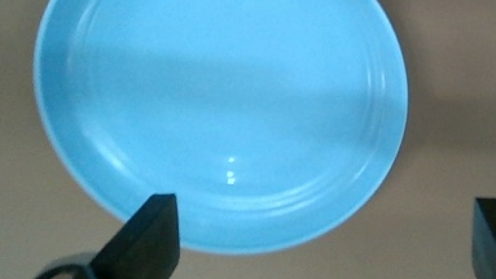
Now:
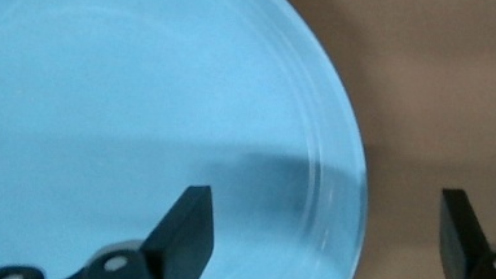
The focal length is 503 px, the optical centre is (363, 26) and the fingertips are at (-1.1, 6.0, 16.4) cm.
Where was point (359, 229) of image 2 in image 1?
[401, 131]
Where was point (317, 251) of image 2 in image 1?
[370, 146]
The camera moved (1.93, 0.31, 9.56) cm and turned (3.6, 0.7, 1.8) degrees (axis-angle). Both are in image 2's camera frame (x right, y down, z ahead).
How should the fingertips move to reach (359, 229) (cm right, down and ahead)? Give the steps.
In image 1: (401, 131)
Lens distortion: small
With the camera's turn undone = (401, 131) rotated by (-3.6, -0.7, -1.8) degrees = (399, 163)
Shift in y = 163 - 229 = -66 px
Pixels from centre = 163 - 26 = 137 px
Depth = (focal length * move down - pixels from centre * move ahead) / shift = (503 * 0.31 - 137 * 9.56) / (-66) = (155.93 - 1309.72) / (-66) = -1153.79 / (-66) = 17.5 cm
Right of the camera = (x - centre x) * depth / focal length = (359 - 363) * 17.5 / 503 = -0.1 cm
Down from the camera = (y - centre y) * depth / focal length = (229 - 26) * 17.5 / 503 = 7.1 cm
Offset = (right, down, depth) - fingertips = (-0.1, 7.1, 17.5) - (-1.1, 6.0, 16.4) = (1.0, 1.1, 1.1) cm
Between the fingers? maybe
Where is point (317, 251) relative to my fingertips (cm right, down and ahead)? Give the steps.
In image 1: (370, 146)
Lens distortion: small
With the camera's turn undone = (370, 146) rotated by (-3.6, -0.7, -1.8) degrees = (368, 180)
Shift in y = 180 - 251 = -71 px
Pixels from centre = 180 - 26 = 154 px
Depth = (focal length * move down - pixels from centre * move ahead) / shift = (503 * 0.31 - 154 * 9.56) / (-71) = (155.93 - 1472.24) / (-71) = -1316.31 / (-71) = 18.5 cm
Right of the camera = (x - centre x) * depth / focal length = (317 - 363) * 18.5 / 503 = -1.7 cm
Down from the camera = (y - centre y) * depth / focal length = (251 - 26) * 18.5 / 503 = 8.3 cm
Offset = (right, down, depth) - fingertips = (-1.7, 8.3, 18.5) - (-1.1, 6.0, 16.4) = (-0.6, 2.3, 2.1) cm
Between the fingers? no
